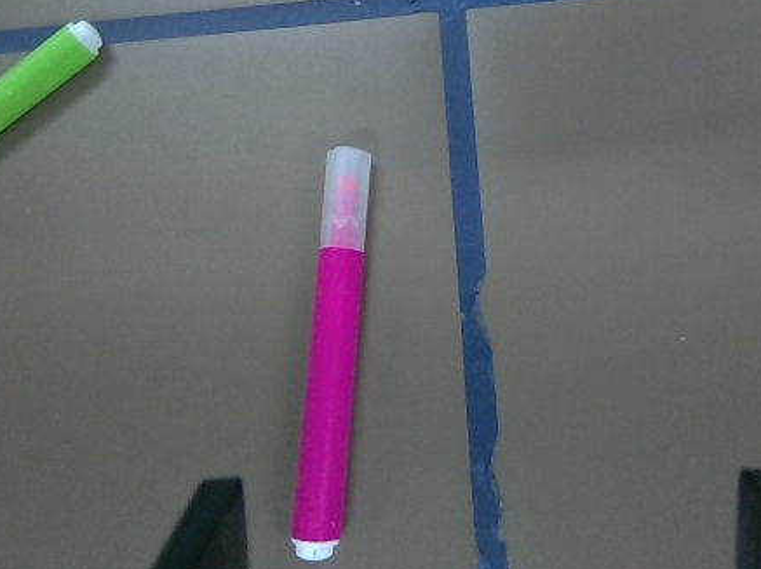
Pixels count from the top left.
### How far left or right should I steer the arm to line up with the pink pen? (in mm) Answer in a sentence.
For the fingers to line up with the pink pen, the hand should shift 44 mm to the left.

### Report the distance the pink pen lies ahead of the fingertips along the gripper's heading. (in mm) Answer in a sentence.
For the fingertips to be even with the pink pen, the arm must advance 103 mm.

